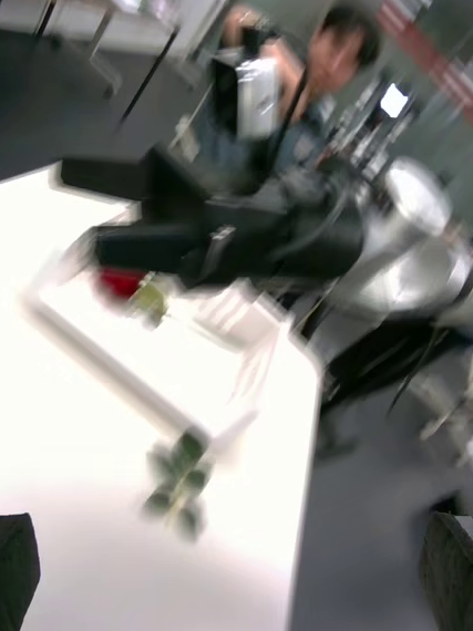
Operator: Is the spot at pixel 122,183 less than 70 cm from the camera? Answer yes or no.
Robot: Yes.
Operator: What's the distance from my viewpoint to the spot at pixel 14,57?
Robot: Close to 258.6 cm.
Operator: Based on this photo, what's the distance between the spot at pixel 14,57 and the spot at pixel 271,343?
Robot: They're about 281.3 cm apart.
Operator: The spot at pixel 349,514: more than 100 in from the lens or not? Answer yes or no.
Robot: No.
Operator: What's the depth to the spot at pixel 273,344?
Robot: Close to 76.4 cm.
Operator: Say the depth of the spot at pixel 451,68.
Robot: Depth: 481.4 cm.
